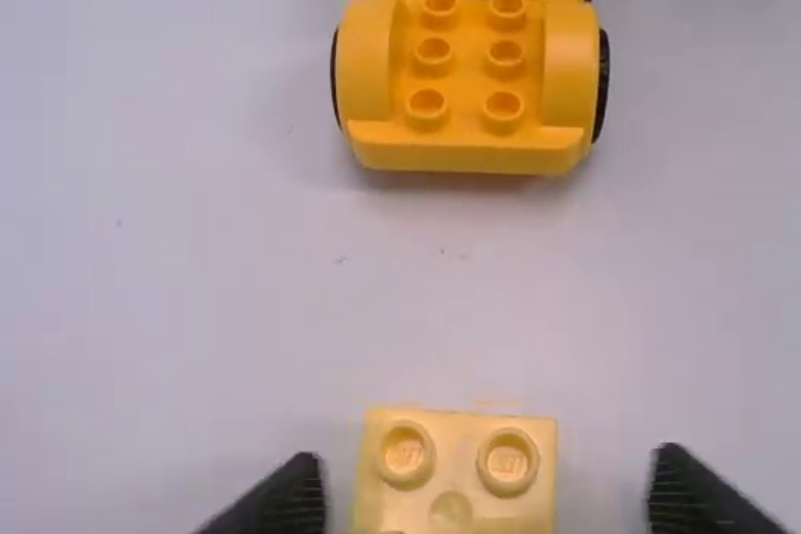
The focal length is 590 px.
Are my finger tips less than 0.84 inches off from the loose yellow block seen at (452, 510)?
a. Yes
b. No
a.
